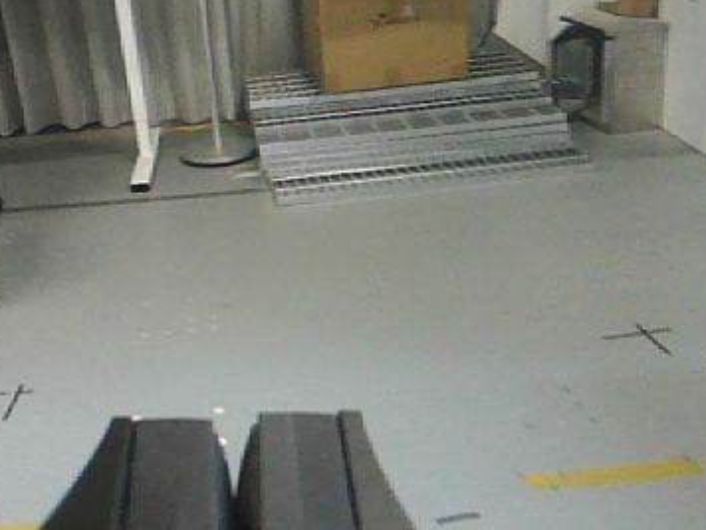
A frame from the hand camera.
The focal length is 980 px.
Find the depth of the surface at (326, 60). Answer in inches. approximately 127.4 inches
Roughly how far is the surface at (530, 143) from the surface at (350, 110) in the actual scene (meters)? approximately 0.585 meters
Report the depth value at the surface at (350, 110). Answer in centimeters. approximately 326.0 centimeters
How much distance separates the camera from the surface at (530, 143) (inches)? approximately 125.9 inches
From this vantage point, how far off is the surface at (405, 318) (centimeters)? approximately 222.7 centimeters
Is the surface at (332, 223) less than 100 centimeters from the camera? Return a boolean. false
